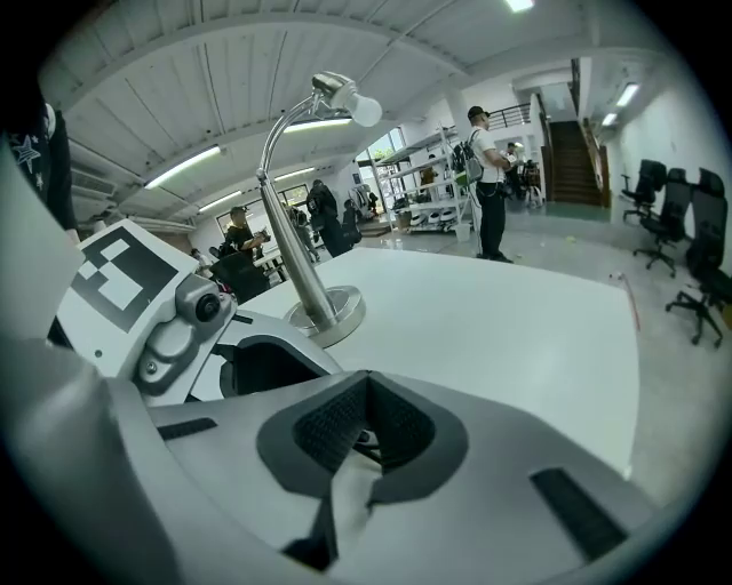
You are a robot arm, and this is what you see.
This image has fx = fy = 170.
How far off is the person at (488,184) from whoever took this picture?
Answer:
About 125.3 cm.
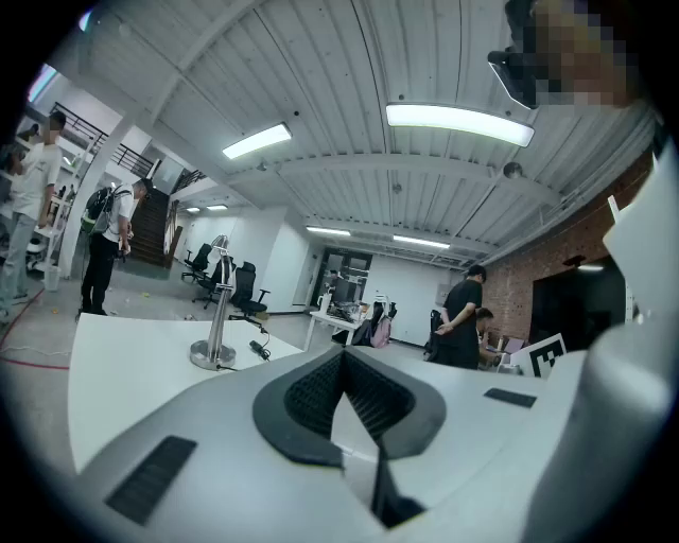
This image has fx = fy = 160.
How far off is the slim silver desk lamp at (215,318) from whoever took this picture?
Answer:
About 40.4 cm.
